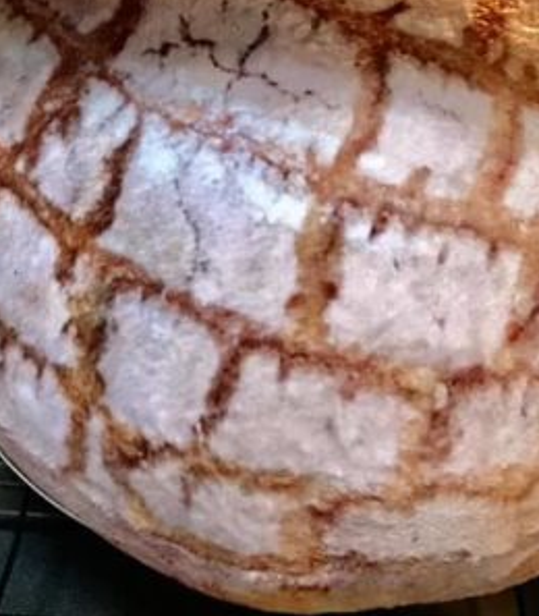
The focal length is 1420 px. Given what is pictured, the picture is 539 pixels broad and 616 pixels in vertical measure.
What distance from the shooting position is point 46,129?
687 millimetres

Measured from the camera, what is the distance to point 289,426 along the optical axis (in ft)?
2.18

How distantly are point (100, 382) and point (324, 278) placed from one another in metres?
0.12

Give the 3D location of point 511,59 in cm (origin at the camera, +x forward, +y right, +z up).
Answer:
(66, 11, 12)

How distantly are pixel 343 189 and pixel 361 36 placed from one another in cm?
8

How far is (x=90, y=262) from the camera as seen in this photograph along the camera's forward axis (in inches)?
26.5

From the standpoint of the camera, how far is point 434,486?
0.67 metres

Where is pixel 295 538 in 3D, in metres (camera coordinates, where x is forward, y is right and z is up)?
(0.70, 0.01, -0.11)

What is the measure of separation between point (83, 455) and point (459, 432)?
185 millimetres

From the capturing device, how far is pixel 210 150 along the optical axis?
2.13 feet

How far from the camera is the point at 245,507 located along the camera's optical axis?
692mm

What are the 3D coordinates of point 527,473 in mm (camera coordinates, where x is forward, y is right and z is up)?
(685, 121, -77)

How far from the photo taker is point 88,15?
27.5 inches

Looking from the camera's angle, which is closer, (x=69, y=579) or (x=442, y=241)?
(x=442, y=241)

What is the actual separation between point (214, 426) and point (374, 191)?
0.13m

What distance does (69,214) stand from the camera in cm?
68

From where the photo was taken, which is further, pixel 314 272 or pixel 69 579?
pixel 69 579

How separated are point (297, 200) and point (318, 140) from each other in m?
0.03

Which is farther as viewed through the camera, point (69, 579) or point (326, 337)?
point (69, 579)

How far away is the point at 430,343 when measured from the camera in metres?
0.65

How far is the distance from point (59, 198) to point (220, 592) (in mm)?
227
